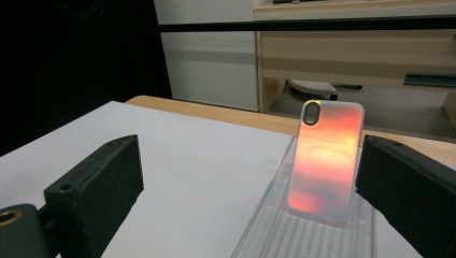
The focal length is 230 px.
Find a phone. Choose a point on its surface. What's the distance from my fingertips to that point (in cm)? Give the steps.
Where the fingertips would meet: pixel (245, 142), depth ~ 11.2 cm
Phone: pixel (321, 187), depth ~ 28.3 cm
Ahead = object depth - fingertip depth = 28.3 - 11.2 = 17.1 cm
Right of the fingertips ~ 10.5 cm
Down from the fingertips ~ 6.6 cm
Straight-line distance = sqrt(ahead**2 + right**2 + down**2) = sqrt(17.1**2 + 10.5**2 + 6.6**2) = 21.1 cm
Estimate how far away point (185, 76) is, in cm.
181.8
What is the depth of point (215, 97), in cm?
180.0
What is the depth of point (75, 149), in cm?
47.4
